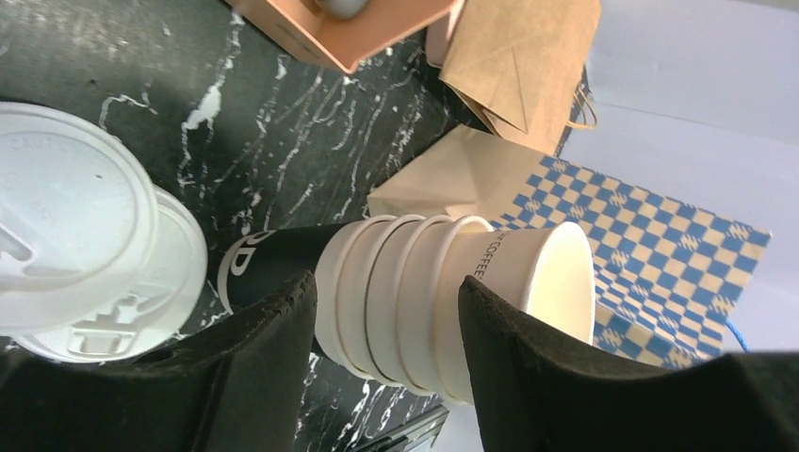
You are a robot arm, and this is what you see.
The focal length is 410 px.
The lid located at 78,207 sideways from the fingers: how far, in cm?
Left: 12.2 cm.
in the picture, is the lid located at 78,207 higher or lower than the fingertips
Higher.
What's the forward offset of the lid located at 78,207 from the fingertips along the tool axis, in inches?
1.1 in.
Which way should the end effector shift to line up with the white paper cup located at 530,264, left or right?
Right.
